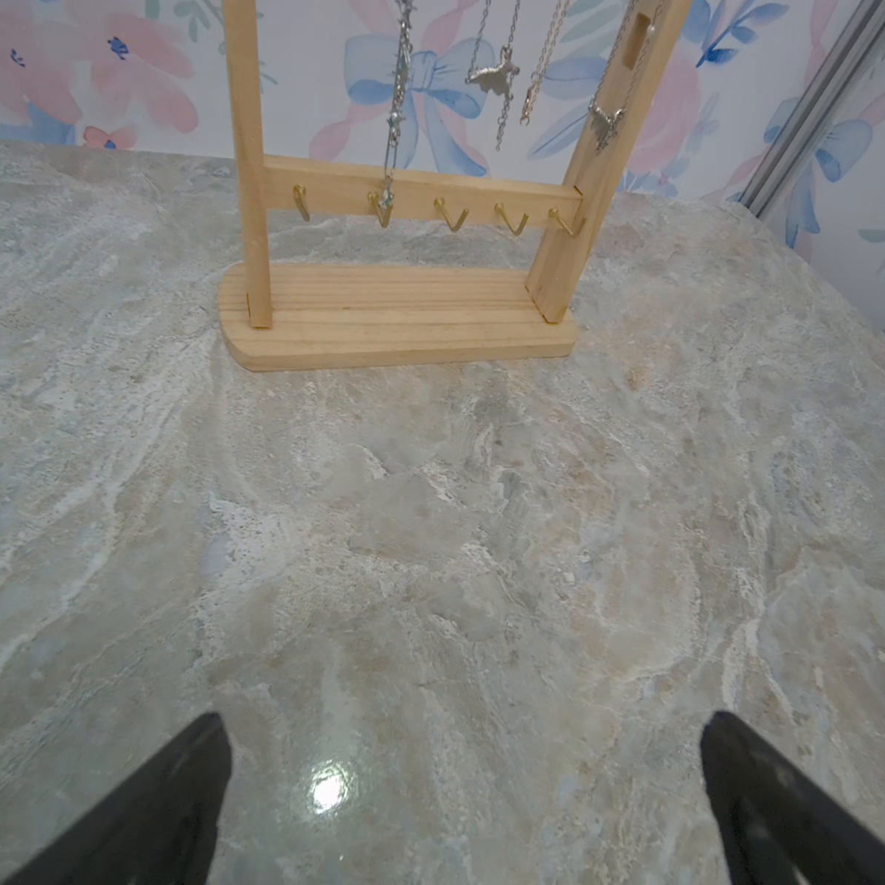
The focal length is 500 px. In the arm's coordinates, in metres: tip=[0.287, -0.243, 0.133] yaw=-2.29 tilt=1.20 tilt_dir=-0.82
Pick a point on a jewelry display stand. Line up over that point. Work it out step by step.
Jewelry display stand: pixel (299, 315)
Where the gripper would land: (392, 820)
Error right in the image ≈ -0.085 m
Error up in the image ≈ 0.244 m
Image right, in the arm's axes = (cos(yaw), sin(yaw)) = (cos(-2.29), sin(-2.29)) = (-0.659, -0.752)
Image up, in the arm's axes = (-sin(yaw), cos(yaw)) = (0.752, -0.659)
Move = error right · image right + error up · image up = -0.085 · (-0.659, -0.752) + 0.244 · (0.752, -0.659) = (0.240, -0.097) m
Goal = tip + move = (0.287, -0.243) + (0.240, -0.097) = (0.527, -0.340) m
Distance to move = √(0.240² + (-0.097)²) = 0.259 m
Already lined up (within 0.02 m)? 0.259 ≥ 0.02, so no
